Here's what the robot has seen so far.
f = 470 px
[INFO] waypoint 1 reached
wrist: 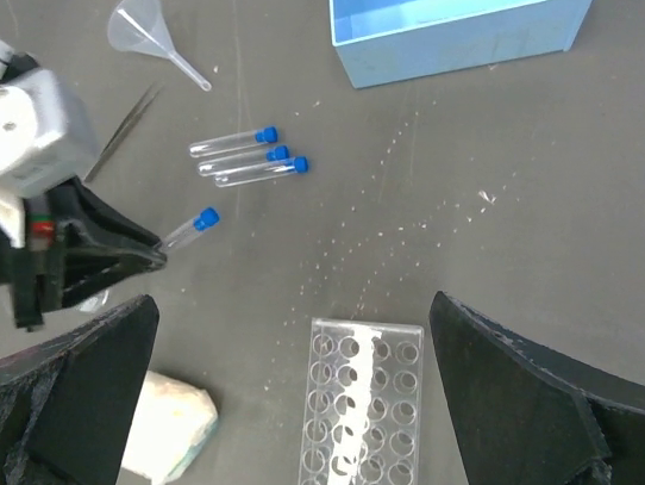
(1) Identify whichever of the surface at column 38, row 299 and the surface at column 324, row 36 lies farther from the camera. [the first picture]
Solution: surface at column 324, row 36
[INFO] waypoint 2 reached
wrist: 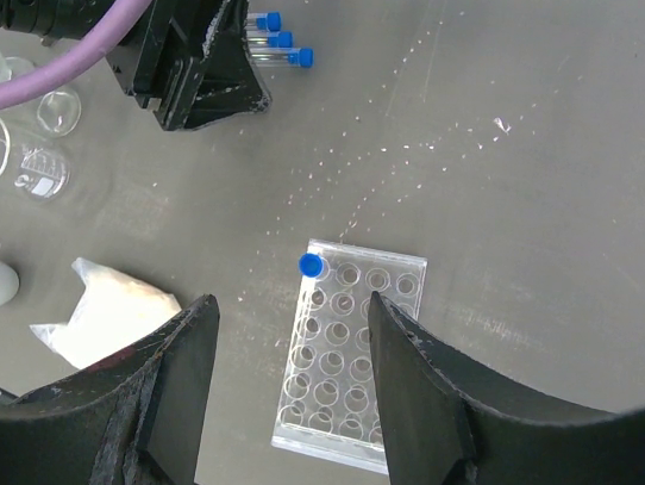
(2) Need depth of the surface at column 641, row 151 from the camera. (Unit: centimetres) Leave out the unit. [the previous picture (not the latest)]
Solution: 32.8
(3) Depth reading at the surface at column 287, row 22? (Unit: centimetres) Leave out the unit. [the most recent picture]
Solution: 35.5
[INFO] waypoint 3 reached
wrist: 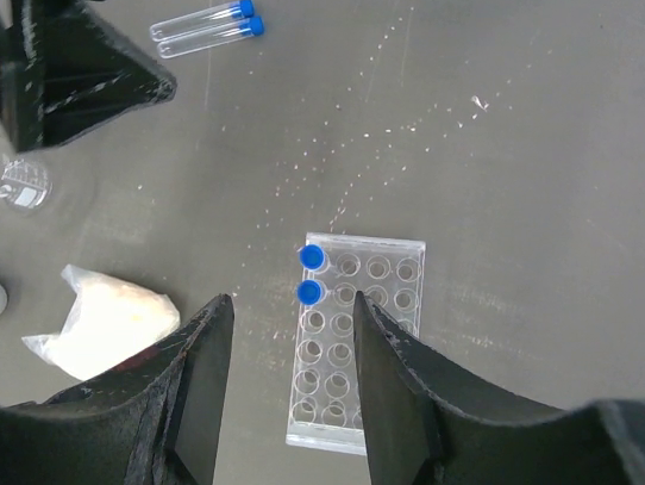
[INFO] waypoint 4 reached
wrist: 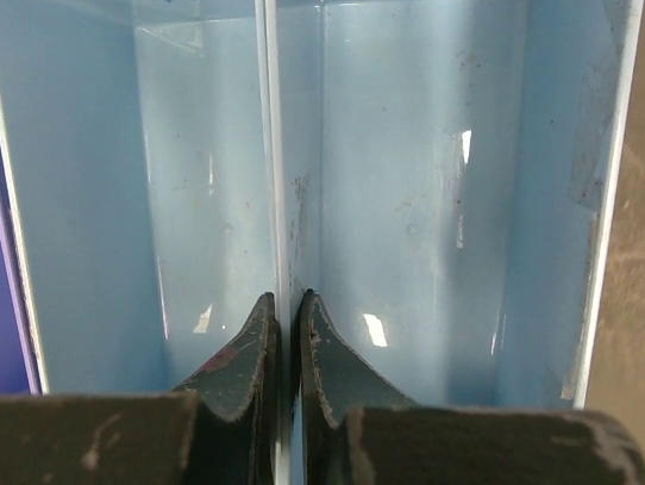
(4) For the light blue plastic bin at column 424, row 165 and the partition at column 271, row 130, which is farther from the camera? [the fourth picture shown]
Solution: light blue plastic bin
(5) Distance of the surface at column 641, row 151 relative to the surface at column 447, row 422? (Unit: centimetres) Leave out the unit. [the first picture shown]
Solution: 23.1
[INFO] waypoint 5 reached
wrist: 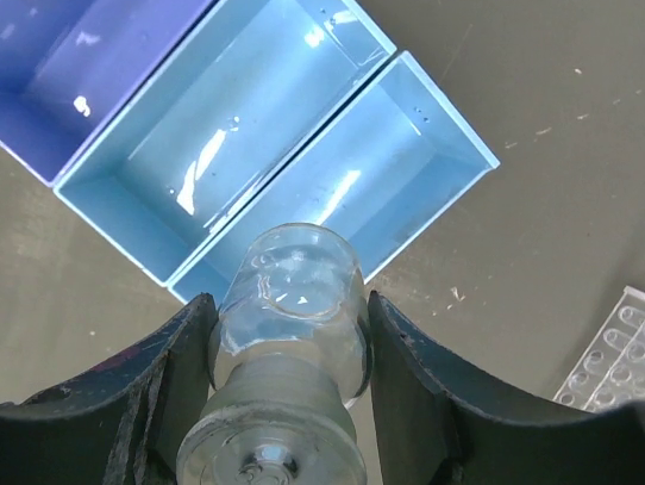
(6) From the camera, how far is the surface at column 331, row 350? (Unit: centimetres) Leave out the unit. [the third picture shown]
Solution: 32.4
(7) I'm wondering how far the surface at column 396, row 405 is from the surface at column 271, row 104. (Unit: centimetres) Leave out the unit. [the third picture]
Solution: 30.0
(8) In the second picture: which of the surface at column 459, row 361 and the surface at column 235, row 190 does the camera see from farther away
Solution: surface at column 235, row 190
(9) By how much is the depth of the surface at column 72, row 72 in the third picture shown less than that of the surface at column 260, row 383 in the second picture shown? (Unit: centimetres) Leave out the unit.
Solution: 13.8
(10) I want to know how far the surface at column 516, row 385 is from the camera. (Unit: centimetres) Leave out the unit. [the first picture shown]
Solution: 9.4
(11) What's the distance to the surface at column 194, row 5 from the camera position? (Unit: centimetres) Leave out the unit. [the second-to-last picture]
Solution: 15.6
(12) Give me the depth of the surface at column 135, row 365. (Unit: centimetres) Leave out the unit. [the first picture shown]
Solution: 12.9
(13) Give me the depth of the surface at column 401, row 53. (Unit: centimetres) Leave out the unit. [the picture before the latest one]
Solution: 16.1
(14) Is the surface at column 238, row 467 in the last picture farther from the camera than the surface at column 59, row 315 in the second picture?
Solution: No.
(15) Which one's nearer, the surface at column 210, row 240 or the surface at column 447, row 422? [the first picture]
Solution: surface at column 447, row 422
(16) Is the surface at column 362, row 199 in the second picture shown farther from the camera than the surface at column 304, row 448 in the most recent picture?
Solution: Yes.
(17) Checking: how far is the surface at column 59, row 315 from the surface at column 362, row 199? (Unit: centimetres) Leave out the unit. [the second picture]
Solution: 25.1
